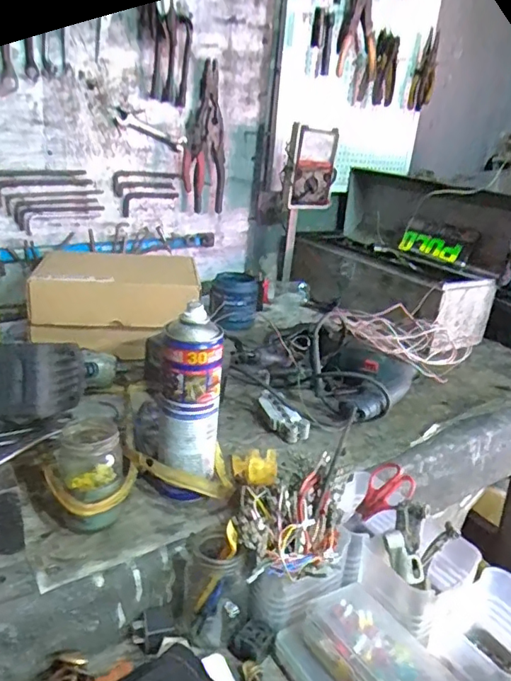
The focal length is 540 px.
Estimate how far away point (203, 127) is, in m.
1.105
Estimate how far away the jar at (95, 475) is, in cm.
55.3
